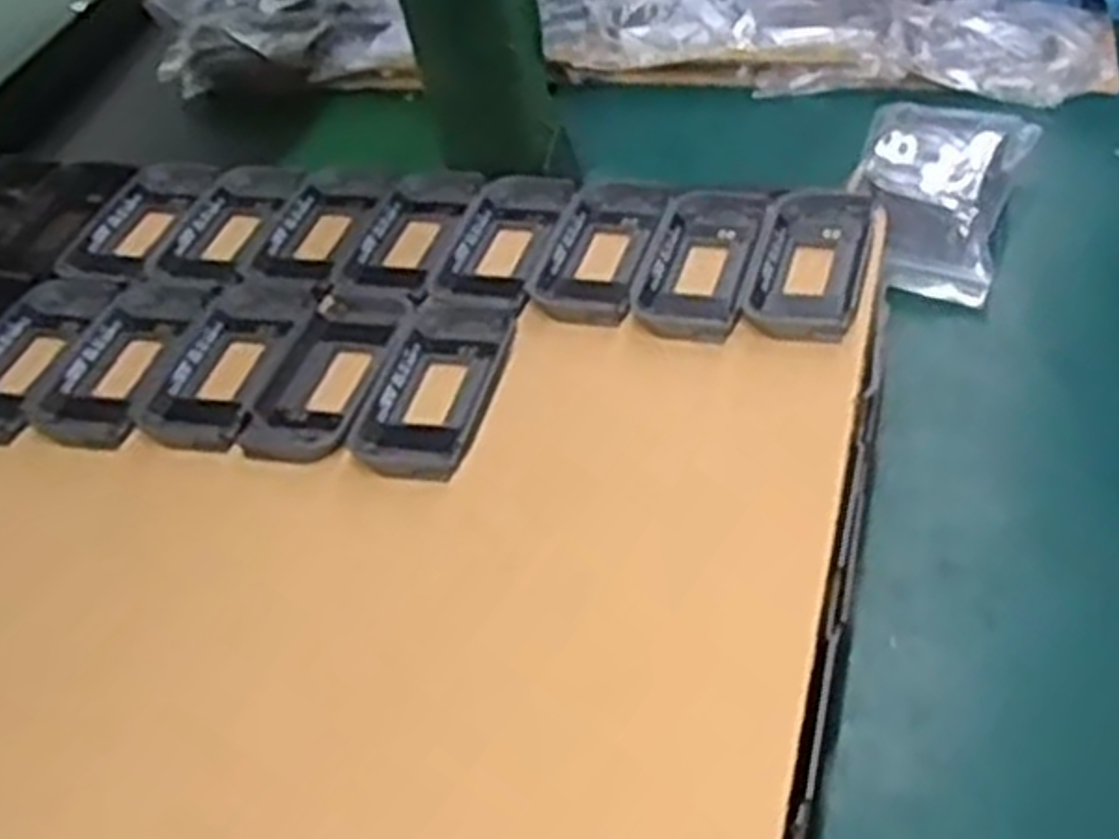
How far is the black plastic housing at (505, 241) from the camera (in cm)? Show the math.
Endpoints: (533, 176), (477, 298)
True size ~ 5.0 cm
Apparent size = sqrt((533 - 477)**2 + (298 - 176)**2) = 134 px
Focal length ~ 1270 px
Distance from the camera = focal length * true size / apparent size = 1270 * 5.0 / 134 = 47.4 cm
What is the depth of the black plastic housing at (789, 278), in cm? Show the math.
Endpoints: (827, 190), (792, 339)
True size ~ 5.5 cm
Apparent size = sqrt((827 - 792)**2 + (339 - 190)**2) = 153 px
Distance from the camera = focal length * true size / apparent size = 1270 * 5.5 / 153 = 45.7 cm
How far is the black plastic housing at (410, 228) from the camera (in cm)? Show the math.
Endpoints: (341, 289), (482, 180)
True size ~ 6.8 cm
Apparent size = sqrt((482 - 341)**2 + (289 - 180)**2) = 178 px
Distance from the camera = focal length * true size / apparent size = 1270 * 6.8 / 178 = 48.5 cm
